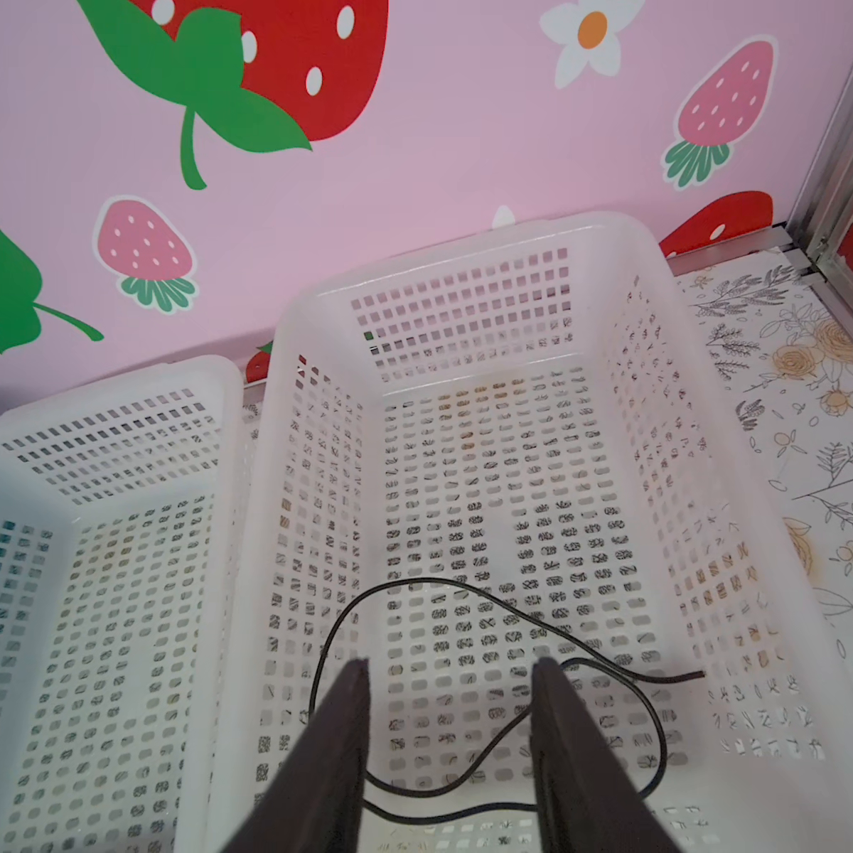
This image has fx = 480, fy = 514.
Query: the move, not forward, that aims the claw at the white basket at x=0, y=718, in inches? No need to be exact.
Result: left 13 and down 10
Query: Going 11 inches along the direction the fingers point: short of the white basket at x=0, y=718 still? (yes/no)
Result: No
